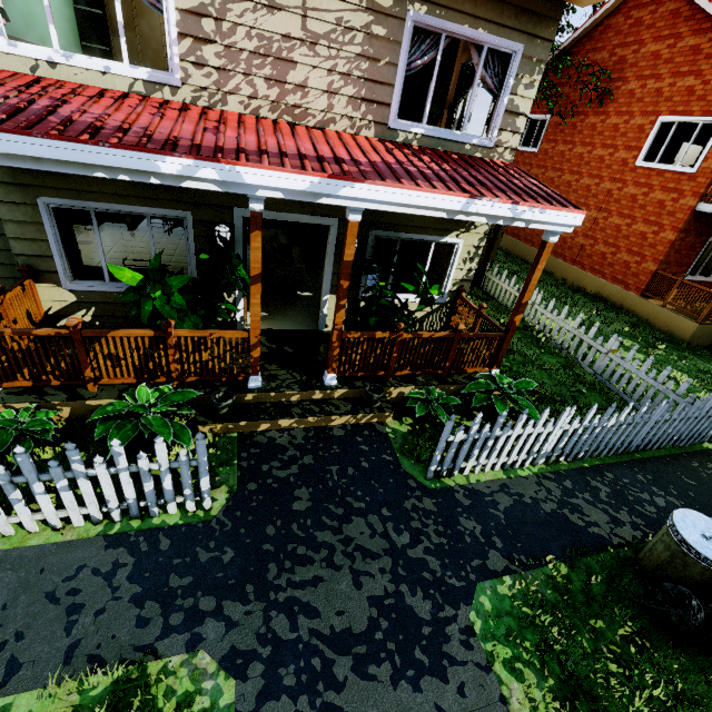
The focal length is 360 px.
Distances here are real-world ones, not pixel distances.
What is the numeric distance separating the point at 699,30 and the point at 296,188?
14.6m

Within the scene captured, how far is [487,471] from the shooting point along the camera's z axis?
5.43m

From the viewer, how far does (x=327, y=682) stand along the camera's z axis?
10.2 feet

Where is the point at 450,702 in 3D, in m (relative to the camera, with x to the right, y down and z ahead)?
(0.82, 3.03, 3.12)

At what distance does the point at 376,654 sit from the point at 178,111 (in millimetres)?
6520

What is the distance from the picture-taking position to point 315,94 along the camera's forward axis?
5223mm

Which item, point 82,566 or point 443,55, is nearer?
point 82,566

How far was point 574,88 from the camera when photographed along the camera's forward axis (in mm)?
14297

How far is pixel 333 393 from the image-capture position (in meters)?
5.84

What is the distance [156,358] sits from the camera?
492 cm

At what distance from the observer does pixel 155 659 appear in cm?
304

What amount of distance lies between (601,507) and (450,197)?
4.90 meters

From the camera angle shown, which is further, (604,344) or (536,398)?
(604,344)

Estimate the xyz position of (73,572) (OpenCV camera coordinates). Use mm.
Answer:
(-2759, 2117, 3482)

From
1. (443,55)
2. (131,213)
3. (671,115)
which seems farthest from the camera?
(671,115)

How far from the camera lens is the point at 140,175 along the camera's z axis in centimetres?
361

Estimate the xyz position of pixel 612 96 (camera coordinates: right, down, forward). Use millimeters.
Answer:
(9257, -9378, 12852)

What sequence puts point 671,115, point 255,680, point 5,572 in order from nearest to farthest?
point 255,680, point 5,572, point 671,115

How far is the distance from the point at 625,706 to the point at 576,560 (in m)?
1.36

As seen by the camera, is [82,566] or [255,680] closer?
[255,680]

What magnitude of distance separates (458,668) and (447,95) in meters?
10.4

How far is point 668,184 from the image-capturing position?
11.2m

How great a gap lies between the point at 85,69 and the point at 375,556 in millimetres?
6933
